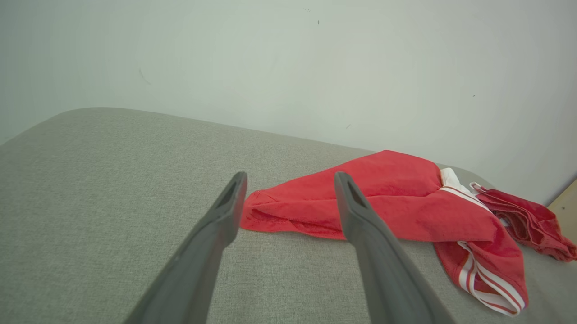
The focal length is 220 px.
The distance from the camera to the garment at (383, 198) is 28 cm.
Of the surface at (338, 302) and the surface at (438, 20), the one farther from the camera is the surface at (438, 20).
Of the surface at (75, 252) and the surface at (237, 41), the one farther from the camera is the surface at (237, 41).
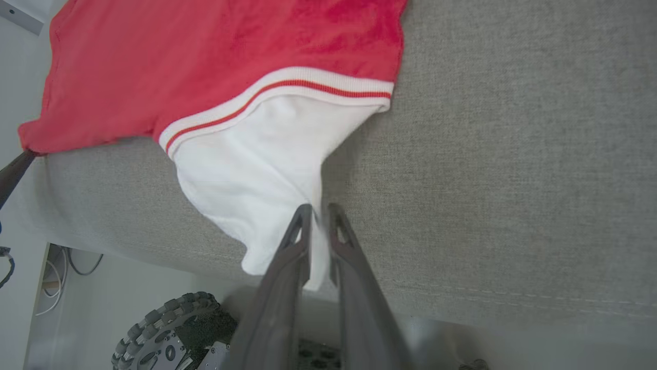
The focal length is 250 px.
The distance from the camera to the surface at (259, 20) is 15 cm.
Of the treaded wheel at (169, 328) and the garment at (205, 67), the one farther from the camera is the treaded wheel.
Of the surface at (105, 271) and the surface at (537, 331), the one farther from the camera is the surface at (105, 271).
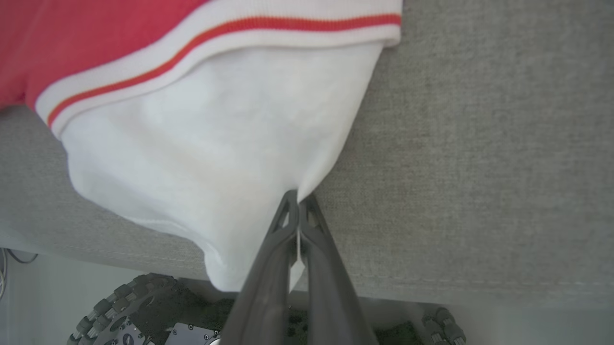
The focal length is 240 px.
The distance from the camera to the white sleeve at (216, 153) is 10 cm.
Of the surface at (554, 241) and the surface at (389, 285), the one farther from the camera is the surface at (389, 285).
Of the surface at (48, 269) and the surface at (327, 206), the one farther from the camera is the surface at (48, 269).
